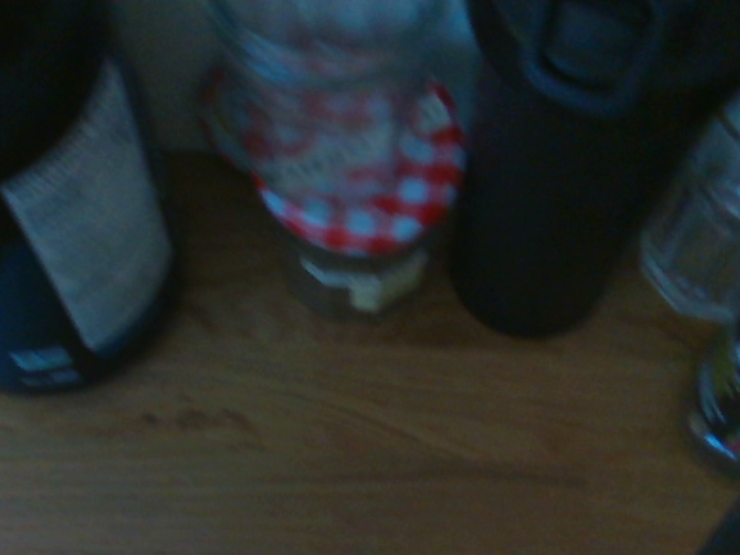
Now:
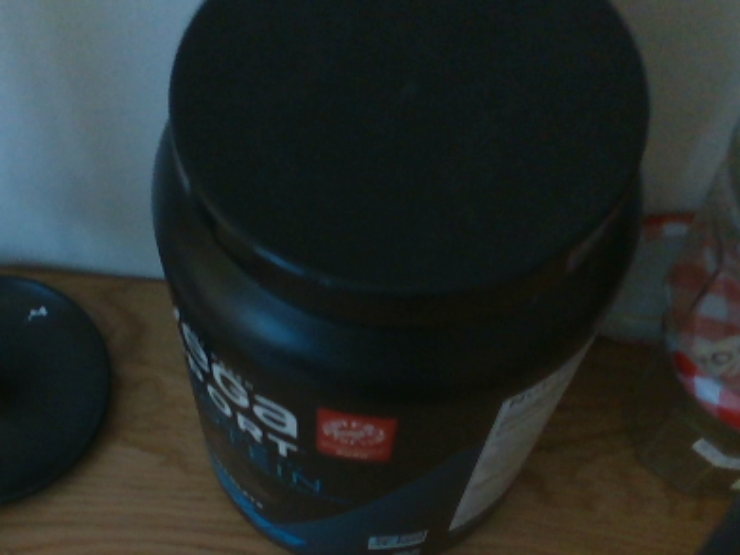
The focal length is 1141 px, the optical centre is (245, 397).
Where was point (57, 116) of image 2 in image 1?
out of view
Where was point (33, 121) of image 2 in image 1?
out of view
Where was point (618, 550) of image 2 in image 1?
[270, 371]
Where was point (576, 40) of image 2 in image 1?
out of view
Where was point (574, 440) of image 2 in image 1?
[239, 281]
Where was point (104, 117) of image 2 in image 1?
out of view
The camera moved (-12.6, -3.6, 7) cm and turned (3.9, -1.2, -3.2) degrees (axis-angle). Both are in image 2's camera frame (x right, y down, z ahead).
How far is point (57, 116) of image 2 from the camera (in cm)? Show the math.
Match in image 1: out of view, so can't triangulate
Estimated depth ~ 41.6 cm
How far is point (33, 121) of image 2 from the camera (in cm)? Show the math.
Match in image 1: out of view, so can't triangulate
Estimated depth ~ 42.0 cm
